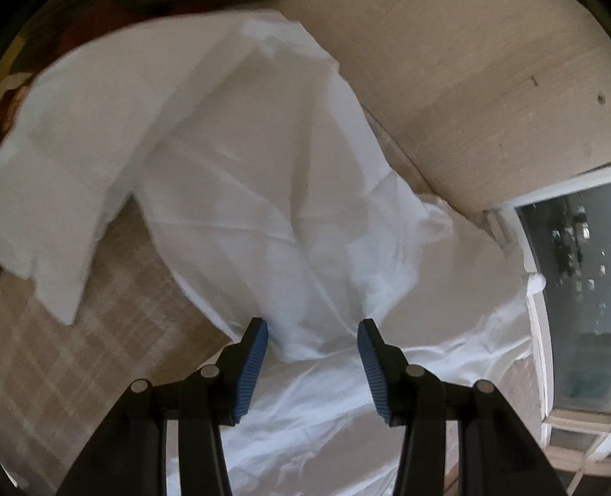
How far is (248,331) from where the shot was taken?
0.341 feet

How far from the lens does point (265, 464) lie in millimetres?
139

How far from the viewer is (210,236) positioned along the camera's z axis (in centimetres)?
12.6

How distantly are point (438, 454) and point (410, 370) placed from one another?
3.6 centimetres

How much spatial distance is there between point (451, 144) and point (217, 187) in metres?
0.20

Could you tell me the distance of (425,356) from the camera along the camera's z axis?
14.3 cm

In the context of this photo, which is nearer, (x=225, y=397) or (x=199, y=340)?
(x=225, y=397)

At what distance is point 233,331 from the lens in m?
0.13

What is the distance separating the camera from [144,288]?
5.59 inches

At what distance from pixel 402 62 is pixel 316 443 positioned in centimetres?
33.7

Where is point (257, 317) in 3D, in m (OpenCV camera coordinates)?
(-0.023, 0.034, 0.116)

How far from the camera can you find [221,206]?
0.13 m

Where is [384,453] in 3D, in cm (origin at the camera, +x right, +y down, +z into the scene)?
(7.8, 20.5, 17.6)

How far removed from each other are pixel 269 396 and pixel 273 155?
0.14m

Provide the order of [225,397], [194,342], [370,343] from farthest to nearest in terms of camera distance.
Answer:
1. [194,342]
2. [370,343]
3. [225,397]

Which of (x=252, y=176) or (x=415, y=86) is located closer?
(x=252, y=176)

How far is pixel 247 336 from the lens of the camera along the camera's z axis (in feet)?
0.33

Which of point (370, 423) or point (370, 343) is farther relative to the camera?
point (370, 423)

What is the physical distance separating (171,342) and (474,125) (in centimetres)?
29.3

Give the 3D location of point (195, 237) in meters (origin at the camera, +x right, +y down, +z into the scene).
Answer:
(-0.060, -0.006, 0.127)

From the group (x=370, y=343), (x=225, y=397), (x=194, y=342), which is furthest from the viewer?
(x=194, y=342)

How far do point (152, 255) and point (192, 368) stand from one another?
8.2 cm

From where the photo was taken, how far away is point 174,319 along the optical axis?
0.480ft
